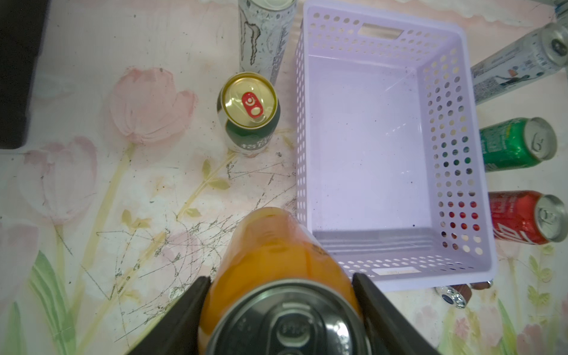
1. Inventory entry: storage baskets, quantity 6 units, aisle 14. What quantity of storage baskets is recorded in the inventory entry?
The recorded quantity is 6 units.
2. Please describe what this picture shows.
The picture shows a gripper holding an orange and silver object above a floral-patterned surface, on which a plastic basket is surrounded by several cans.
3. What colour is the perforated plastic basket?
Pale lavender.
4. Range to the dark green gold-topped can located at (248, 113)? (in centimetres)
The camera is 19.1 cm from the dark green gold-topped can located at (248, 113).
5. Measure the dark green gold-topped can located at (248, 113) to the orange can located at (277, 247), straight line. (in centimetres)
~14.3 cm
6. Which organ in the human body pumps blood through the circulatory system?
The heart.
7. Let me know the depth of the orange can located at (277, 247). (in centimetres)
I'd estimate 7.8 cm.
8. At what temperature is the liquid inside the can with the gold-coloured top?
The temperature of the liquid cannot be determined from a photograph.
